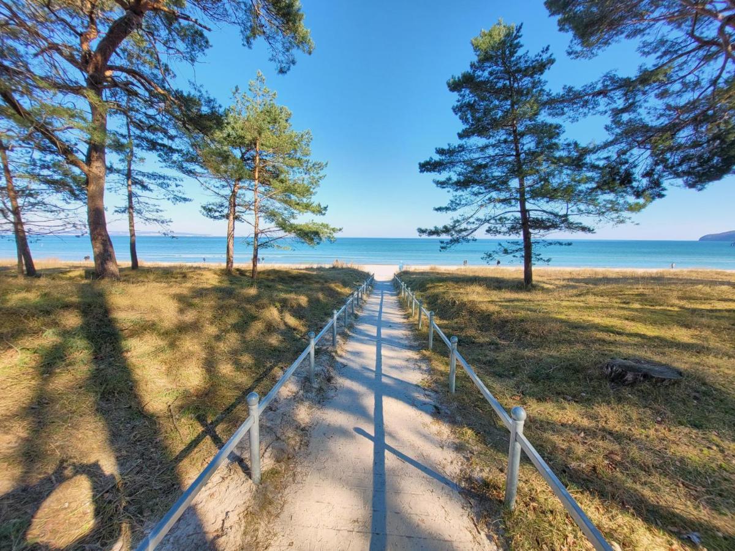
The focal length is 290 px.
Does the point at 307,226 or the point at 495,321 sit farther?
the point at 307,226

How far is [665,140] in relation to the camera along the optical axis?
727cm

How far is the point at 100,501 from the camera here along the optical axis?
90.0 inches

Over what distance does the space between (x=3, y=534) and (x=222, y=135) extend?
8.43 meters

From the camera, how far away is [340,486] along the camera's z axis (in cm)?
265

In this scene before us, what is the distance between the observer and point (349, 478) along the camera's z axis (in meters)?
2.75

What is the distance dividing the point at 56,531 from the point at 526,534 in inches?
134

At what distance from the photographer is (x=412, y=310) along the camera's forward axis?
10.2m

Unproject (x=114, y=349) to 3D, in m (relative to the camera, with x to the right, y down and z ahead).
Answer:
(-3.87, 1.13, 4.38)

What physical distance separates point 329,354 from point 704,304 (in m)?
10.6

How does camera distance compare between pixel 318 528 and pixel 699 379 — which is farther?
pixel 699 379

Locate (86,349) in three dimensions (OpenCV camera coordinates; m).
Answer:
(-4.08, 1.08, 4.14)

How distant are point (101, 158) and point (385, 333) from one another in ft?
31.2

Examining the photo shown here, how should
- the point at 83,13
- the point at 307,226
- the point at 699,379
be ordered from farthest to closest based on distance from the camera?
the point at 307,226
the point at 83,13
the point at 699,379

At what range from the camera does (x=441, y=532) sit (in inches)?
87.1

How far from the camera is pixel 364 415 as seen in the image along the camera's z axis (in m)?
3.88

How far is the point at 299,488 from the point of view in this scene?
2.64 meters

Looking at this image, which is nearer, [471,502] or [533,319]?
[471,502]

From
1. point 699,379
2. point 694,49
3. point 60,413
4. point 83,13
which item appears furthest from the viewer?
point 694,49

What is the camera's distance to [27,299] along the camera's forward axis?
4957 millimetres

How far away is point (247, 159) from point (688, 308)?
683 inches

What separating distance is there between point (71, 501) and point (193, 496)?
1.46 m

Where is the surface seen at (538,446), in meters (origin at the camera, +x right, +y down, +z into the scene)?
(1.88, 1.88, 3.14)
